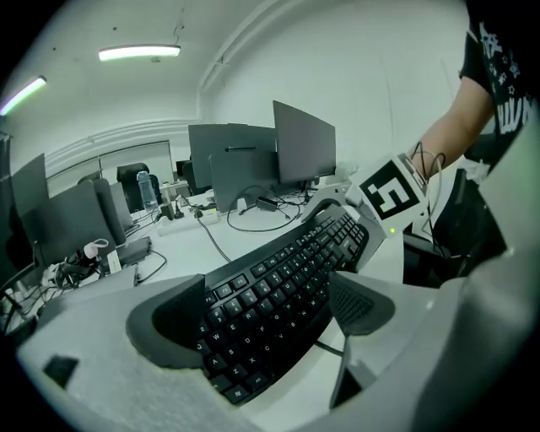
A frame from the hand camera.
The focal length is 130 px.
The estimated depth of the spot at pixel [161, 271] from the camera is 229 millimeters.
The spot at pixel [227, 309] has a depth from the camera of 102 millimeters.
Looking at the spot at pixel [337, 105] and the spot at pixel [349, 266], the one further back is the spot at pixel [337, 105].
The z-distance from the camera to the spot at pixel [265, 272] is 142 millimeters.
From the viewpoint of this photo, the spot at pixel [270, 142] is 772 millimeters away.
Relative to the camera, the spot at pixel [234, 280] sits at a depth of 124 millimeters.
